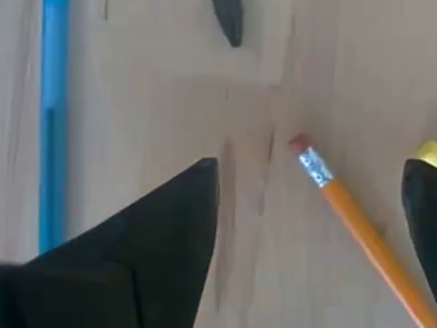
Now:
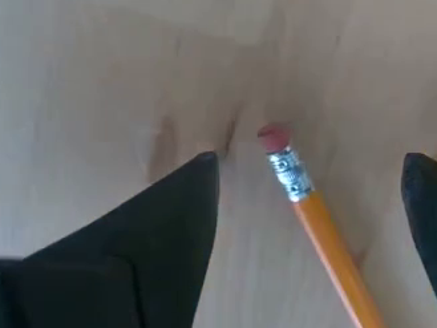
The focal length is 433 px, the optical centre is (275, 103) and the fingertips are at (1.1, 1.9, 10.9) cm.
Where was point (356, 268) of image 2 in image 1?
[381, 239]
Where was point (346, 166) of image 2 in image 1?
[359, 159]
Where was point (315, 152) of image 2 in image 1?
[332, 150]
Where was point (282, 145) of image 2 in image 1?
[305, 147]
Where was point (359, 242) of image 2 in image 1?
[379, 217]
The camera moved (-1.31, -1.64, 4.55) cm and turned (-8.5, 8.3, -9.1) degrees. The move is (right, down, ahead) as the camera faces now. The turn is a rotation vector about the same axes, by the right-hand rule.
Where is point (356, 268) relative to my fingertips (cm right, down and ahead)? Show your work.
Same point in image 1: (381, 239)
Lens distortion: small
Corrected for the turn = (381, 239) rotated by (8.5, -8.3, 9.1) degrees = (297, 178)
Shift in y = 178 − 268 = -90 px
Pixels from centre = 178 − 103 = 75 px
Depth = (focal length × move down − pixels from centre × move ahead) / shift = (433 × (-1.64) − 75 × 4.55) / (-90) = (-710.12 − 341.25) / (-90) = -1051.37 / (-90) = 11.7 cm
Right of the camera = (x − centre x) × depth / focal length = (356 − 275) × 11.7 / 433 = 2.2 cm
Down from the camera = (y − centre y) × depth / focal length = (268 − 103) × 11.7 / 433 = 4.5 cm
Offset = (right, down, depth) − fingertips = (2.2, 4.5, 11.7) − (1.1, 1.9, 10.9) = (1.1, 2.6, 0.8) cm
Between the fingers? no
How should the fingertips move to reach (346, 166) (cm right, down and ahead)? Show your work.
Same point in image 1: (359, 159)
Lens distortion: small
Corrected for the turn = (359, 159) rotated by (8.5, -8.3, 9.1) degrees = (290, 102)
Shift in y = 102 − 166 = -64 px
Pixels from centre = 102 − 103 = -1 px
Depth = (focal length × move down − pixels from centre × move ahead) / shift = (433 × (-1.64) − (-1) × 4.55) / (-64) = (-710.12 − (-4.55)) / (-64) = -705.57 / (-64) = 11.0 cm
Right of the camera = (x − centre x) × depth / focal length = (346 − 275) × 11.0 / 433 = 1.8 cm
Down from the camera = (y − centre y) × depth / focal length = (166 − 103) × 11.0 / 433 = 1.6 cm
Offset = (right, down, depth) − fingertips = (1.8, 1.6, 11.0) − (1.1, 1.9, 10.9) = (0.7, -0.3, 0.1) cm
Between the fingers? yes
